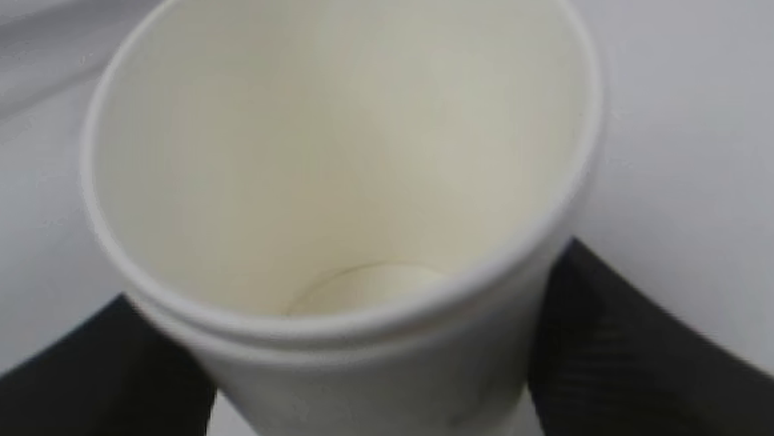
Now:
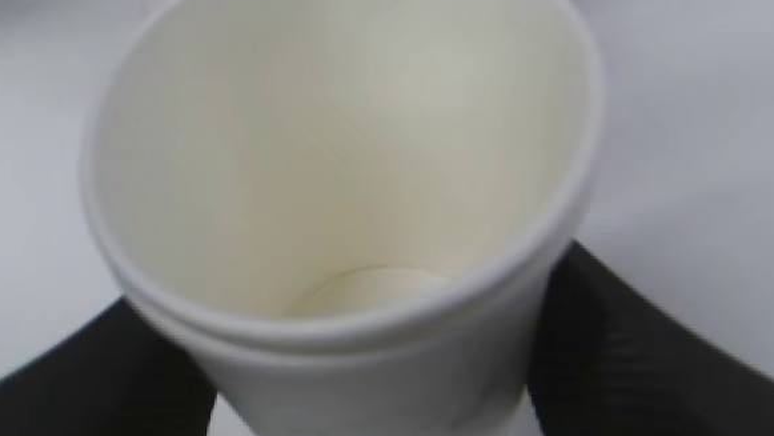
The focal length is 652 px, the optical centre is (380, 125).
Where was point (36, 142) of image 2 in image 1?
out of view
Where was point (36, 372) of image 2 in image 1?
on the gripper
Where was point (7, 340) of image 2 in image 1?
out of view
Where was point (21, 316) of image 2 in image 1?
out of view
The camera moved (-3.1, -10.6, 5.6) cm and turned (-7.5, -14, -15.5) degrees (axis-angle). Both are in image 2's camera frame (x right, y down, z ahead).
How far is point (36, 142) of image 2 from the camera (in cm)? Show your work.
In image 1: out of view, so can't triangulate
Estimated depth ≈ 29.8 cm
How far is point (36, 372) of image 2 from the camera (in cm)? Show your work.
In image 1: it moves with the camera, so can't triangulate
Estimated depth ≈ 7.5 cm
